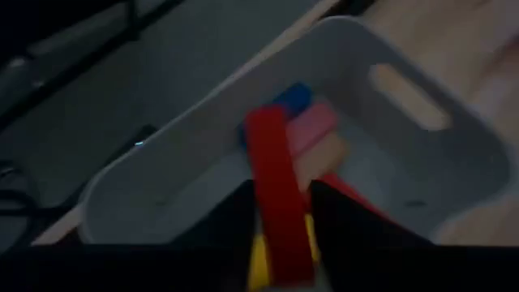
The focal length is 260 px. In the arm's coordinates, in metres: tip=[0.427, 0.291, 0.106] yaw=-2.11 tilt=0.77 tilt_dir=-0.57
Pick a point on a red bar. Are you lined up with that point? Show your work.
Red bar: at (274, 182)
Going straight down, the gripper lands at: (285, 194)
Gap right in the picture: about -0.006 m
Gap up in the picture: about 0.000 m
Picture right, in the arm's axes = (cos(yaw), sin(yaw)) = (cos(-2.11), sin(-2.11)) = (-0.513, -0.858)
Picture up, in the arm's axes = (-sin(yaw), cos(yaw)) = (0.858, -0.513)
Move = gap right * picture right + gap up * picture up = -0.006 * (-0.513, -0.858) + 0.000 * (0.858, -0.513) = (0.003, 0.005) m
New position = tip + move = (0.427, 0.291) + (0.003, 0.005) = (0.430, 0.296) m
Distance to move = sqrt(0.003^2 + 0.005^2) = 0.006 m
Lined up (within 0.02 m)? 0.006 < 0.02, so yes
